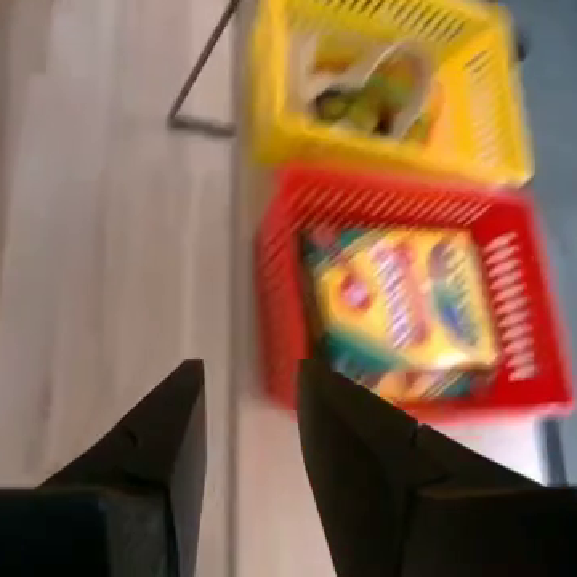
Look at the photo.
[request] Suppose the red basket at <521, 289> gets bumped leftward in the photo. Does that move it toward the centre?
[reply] Yes.
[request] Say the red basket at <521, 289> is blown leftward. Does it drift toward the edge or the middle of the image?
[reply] The middle.
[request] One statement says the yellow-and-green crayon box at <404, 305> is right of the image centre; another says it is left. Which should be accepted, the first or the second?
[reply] The first.
